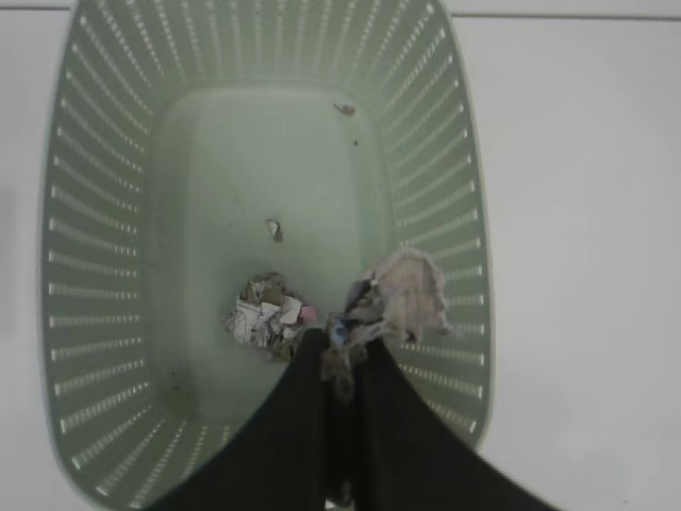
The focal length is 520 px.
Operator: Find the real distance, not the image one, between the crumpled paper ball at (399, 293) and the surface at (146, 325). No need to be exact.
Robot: About 177 mm
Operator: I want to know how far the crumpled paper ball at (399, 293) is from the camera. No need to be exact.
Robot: About 114 mm
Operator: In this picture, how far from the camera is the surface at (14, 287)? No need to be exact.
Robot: About 254 mm
